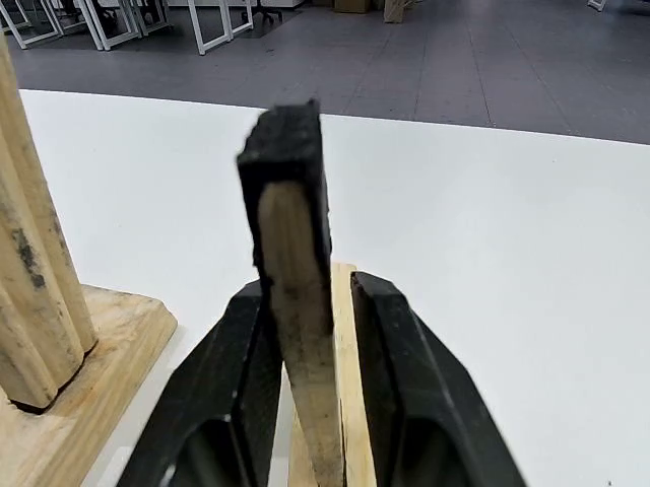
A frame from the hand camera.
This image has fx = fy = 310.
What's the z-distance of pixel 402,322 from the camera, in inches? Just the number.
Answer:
2.7
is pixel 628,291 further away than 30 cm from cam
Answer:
no
